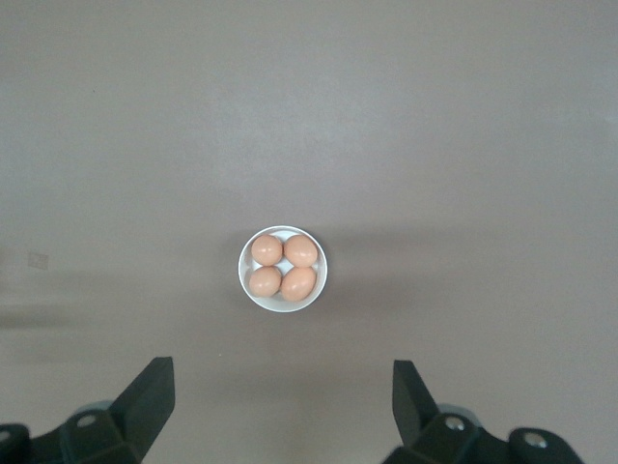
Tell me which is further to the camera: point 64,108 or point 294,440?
point 294,440

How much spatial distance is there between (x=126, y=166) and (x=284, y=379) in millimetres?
390

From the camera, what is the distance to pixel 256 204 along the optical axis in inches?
20.95

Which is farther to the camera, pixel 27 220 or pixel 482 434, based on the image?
pixel 27 220

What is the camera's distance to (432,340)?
0.559 meters

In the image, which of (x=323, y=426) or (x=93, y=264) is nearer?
(x=93, y=264)

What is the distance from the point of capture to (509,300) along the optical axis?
21.60 inches

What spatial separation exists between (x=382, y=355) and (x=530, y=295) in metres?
0.235

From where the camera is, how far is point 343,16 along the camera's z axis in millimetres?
493

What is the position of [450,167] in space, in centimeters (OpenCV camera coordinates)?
(19.5, -9.2, 52.2)

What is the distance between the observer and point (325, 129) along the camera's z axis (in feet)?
1.691

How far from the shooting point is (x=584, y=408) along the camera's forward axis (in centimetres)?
57.2

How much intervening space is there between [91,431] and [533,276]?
58.7cm

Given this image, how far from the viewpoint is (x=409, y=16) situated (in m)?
0.493

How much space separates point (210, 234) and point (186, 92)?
0.652ft

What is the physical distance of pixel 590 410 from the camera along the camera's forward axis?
0.573 m

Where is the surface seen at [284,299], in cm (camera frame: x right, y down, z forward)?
(-3.8, 9.1, 52.1)

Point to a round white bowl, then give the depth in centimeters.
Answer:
(243, 280), 50.5 centimeters
